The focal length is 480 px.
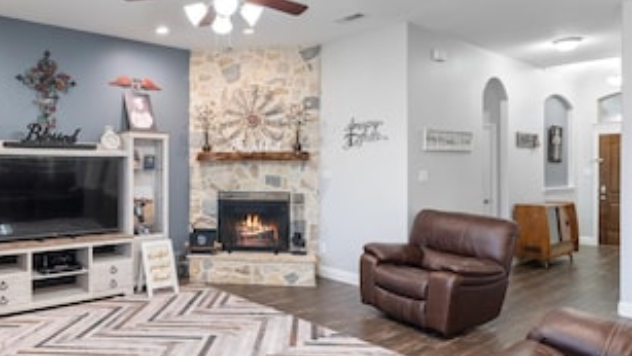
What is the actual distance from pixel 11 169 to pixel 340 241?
3404 mm

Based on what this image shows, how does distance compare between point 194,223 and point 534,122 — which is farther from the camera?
point 534,122

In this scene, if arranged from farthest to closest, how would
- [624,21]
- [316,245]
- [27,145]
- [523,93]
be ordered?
[523,93]
[316,245]
[624,21]
[27,145]

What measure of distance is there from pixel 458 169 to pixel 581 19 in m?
1.80

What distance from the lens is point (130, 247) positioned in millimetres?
4349

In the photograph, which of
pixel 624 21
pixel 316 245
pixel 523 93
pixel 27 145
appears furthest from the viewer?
pixel 523 93

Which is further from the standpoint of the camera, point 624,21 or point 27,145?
point 624,21

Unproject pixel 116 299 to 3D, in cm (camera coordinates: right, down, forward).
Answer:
(-185, 111, 412)

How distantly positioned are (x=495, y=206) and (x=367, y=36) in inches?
125

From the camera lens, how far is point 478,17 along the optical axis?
4870 millimetres

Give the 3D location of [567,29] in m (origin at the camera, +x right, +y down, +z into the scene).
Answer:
(2.42, -1.52, 5.48)

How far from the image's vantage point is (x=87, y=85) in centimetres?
446

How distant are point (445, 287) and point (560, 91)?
5.54 m

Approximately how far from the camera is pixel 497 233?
4.08 m

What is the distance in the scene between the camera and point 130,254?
4321 mm

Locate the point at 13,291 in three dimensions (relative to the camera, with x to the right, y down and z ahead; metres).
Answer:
(-2.49, 0.93, 3.51)

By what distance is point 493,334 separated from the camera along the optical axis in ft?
13.1

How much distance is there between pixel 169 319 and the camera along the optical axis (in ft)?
12.0

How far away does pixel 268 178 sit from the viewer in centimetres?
554

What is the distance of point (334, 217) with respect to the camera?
5.48 m

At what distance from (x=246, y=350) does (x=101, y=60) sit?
3.24 m

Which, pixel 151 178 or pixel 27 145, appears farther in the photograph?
pixel 151 178

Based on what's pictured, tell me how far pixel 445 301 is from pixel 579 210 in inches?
233
